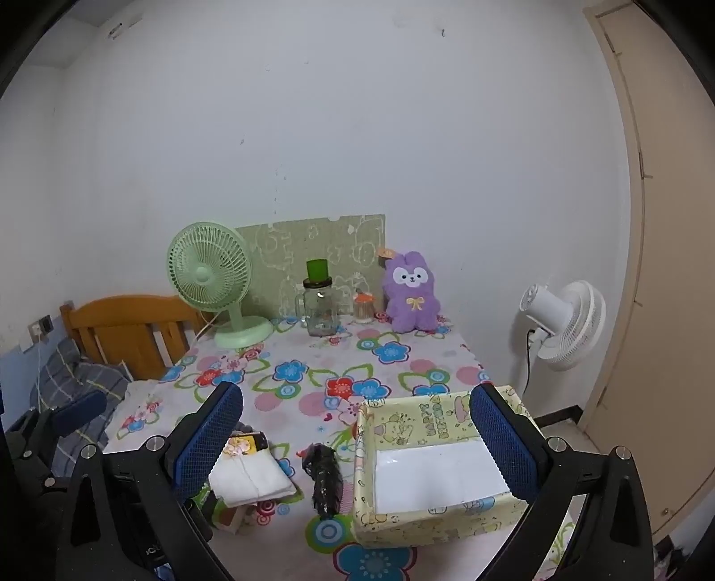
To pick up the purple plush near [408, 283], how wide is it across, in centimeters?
Just about 12 centimeters.
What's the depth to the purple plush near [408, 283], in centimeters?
It's about 69 centimeters away.
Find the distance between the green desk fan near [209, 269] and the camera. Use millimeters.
Estimated at 538 millimeters.
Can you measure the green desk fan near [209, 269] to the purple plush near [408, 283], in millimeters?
I get 475 millimeters.
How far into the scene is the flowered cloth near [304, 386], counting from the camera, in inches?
20 inches.
